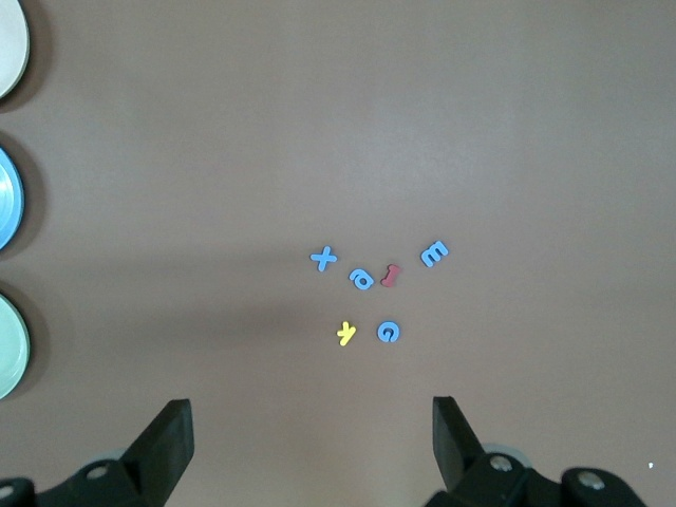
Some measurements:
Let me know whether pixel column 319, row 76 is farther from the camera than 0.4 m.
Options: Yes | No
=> Yes
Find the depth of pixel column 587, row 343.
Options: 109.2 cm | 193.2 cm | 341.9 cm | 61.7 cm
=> 61.7 cm
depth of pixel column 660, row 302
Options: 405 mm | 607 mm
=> 607 mm
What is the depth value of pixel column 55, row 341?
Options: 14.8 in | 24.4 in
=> 24.4 in
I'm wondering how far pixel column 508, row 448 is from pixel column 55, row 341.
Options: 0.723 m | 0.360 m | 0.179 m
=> 0.723 m
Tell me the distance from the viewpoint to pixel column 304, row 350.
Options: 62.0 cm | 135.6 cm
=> 62.0 cm
